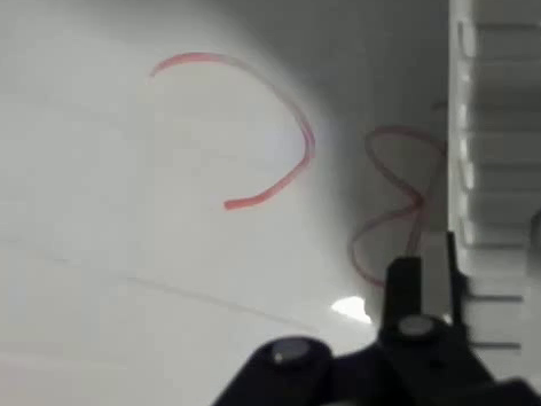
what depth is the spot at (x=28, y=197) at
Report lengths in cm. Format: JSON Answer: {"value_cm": 21.7}
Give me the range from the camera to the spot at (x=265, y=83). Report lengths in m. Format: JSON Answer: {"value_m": 0.210}
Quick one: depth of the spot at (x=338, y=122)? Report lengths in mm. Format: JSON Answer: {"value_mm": 212}
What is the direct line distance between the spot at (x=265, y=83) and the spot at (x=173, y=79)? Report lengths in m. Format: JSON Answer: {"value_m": 0.022}
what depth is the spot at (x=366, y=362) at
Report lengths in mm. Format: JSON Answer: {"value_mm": 124}
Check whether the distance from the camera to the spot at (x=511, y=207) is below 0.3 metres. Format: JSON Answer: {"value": true}
